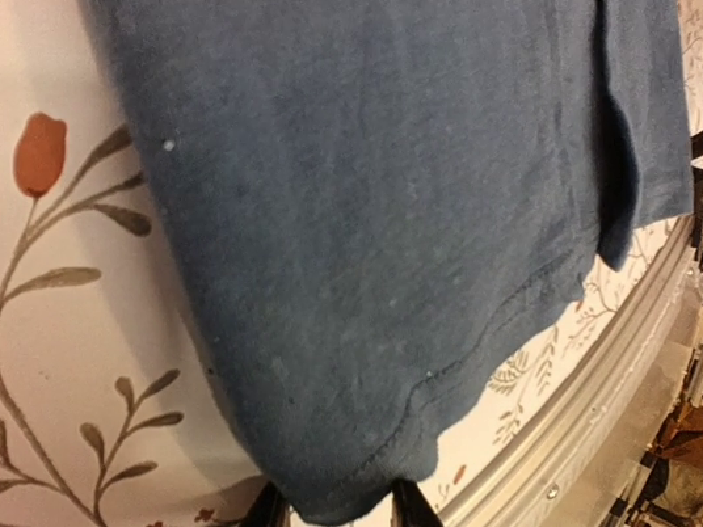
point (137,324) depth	6.4 cm
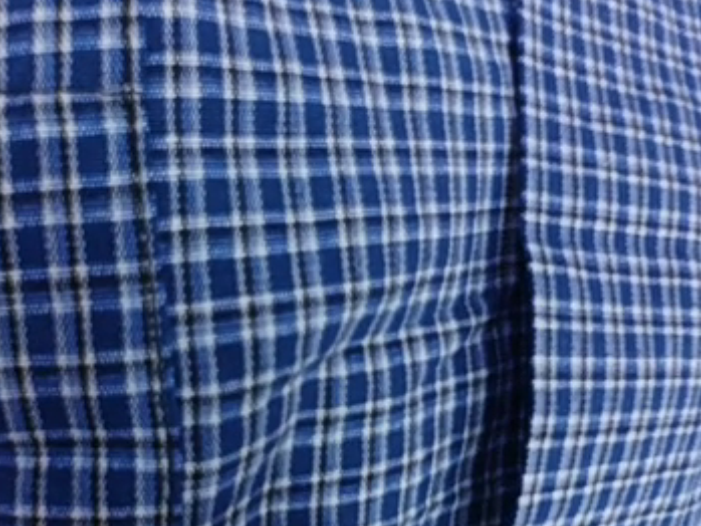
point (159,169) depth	8.0 cm
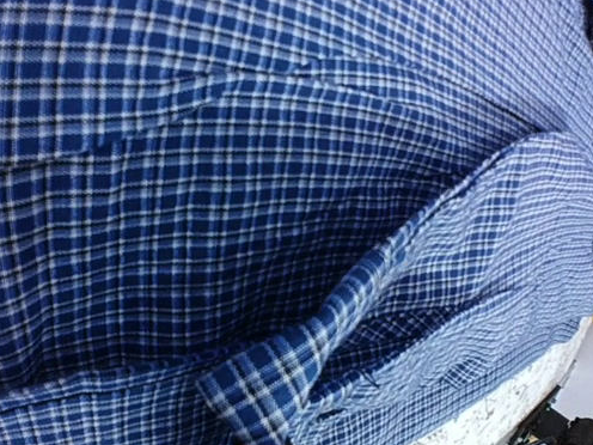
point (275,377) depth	9.1 cm
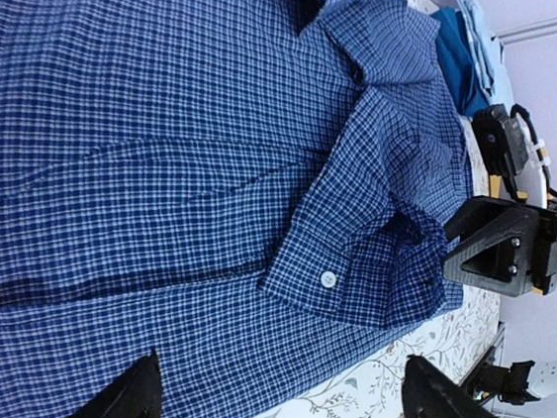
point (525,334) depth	67.1 cm
